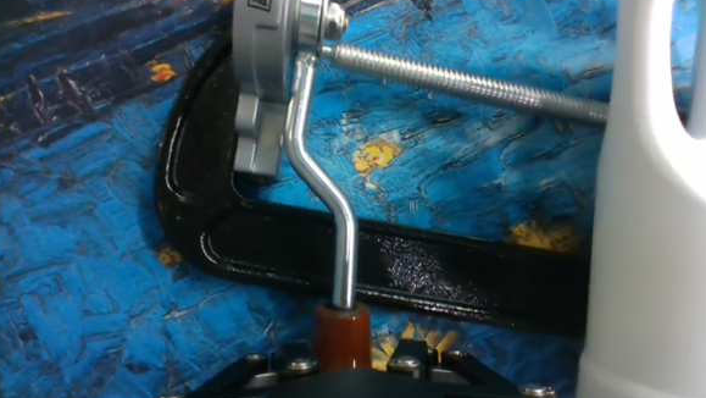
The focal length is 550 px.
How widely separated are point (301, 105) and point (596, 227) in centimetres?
14.7

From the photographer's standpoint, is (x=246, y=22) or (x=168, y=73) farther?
(x=168, y=73)

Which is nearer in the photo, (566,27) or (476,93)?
(476,93)

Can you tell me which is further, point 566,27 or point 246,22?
point 566,27

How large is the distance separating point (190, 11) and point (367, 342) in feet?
0.657

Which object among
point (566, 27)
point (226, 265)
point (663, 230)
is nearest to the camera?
point (663, 230)

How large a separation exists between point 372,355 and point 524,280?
91 mm

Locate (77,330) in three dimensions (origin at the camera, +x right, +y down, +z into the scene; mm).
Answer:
(-142, 68, 289)

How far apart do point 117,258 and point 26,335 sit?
0.059 m

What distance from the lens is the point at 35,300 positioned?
289 mm

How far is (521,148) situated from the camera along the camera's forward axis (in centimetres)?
31.0

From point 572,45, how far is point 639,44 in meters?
0.089

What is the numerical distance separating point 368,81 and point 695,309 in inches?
7.49

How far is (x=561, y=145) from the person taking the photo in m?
0.311

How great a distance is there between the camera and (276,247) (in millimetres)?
284

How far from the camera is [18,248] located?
11.43 inches

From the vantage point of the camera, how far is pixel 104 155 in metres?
0.296

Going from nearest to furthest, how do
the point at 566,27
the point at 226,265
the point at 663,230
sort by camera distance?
1. the point at 663,230
2. the point at 226,265
3. the point at 566,27

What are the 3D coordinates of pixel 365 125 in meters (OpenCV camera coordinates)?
(0.007, -0.041, 0.306)

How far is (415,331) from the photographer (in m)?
0.299

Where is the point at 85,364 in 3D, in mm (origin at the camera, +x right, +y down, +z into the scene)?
(-137, 85, 289)

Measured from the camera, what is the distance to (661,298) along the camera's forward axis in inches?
8.56

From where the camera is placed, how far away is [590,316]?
252 millimetres
